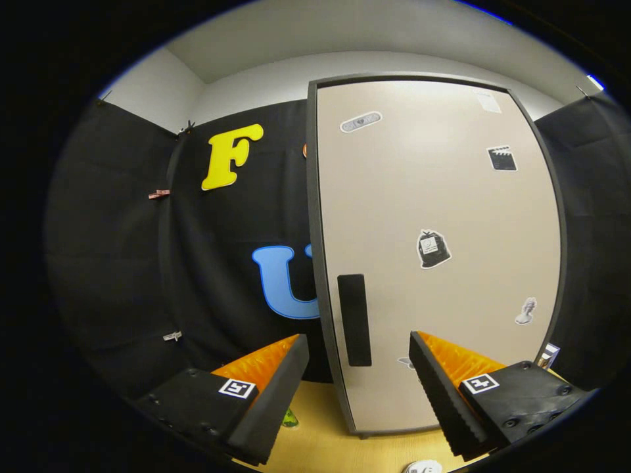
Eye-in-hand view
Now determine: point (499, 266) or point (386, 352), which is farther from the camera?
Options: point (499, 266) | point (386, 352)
point (386, 352)
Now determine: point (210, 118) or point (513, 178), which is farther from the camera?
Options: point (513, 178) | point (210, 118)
point (210, 118)
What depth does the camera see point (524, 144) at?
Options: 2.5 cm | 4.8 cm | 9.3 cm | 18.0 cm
18.0 cm
